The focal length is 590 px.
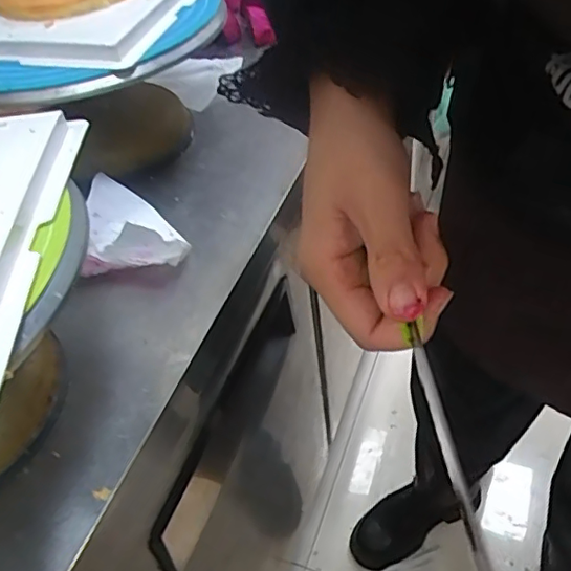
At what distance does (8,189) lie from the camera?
0.343 metres

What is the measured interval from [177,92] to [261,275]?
0.272 meters

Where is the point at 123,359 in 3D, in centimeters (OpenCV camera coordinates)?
(-12.3, 5.6, 44.9)

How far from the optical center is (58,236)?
33.5cm

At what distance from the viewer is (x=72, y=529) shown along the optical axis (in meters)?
0.359

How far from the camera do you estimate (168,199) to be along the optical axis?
0.583 metres

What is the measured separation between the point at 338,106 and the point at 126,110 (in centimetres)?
40.9

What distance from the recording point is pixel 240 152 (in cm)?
63.6

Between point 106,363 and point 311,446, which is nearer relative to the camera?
point 106,363

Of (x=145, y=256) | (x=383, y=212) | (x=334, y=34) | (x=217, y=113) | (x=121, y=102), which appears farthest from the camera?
(x=217, y=113)

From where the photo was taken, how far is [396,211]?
0.266 metres

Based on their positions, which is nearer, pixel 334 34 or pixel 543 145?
pixel 334 34

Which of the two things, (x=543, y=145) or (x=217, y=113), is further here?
(x=217, y=113)

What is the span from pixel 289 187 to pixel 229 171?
6.8 cm

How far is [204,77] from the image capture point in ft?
2.542

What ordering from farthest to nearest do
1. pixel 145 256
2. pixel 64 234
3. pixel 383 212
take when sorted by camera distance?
1. pixel 145 256
2. pixel 64 234
3. pixel 383 212

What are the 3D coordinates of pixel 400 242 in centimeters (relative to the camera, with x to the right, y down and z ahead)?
(5.1, -1.9, 26.3)

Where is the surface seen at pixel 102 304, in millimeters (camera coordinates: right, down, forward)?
(-149, 15, 479)

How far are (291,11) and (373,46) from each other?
6.2 centimetres

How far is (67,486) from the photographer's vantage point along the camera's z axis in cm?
37.8

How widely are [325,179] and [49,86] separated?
30.7 cm

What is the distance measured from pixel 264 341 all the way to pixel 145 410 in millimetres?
252

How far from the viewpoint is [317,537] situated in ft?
3.703
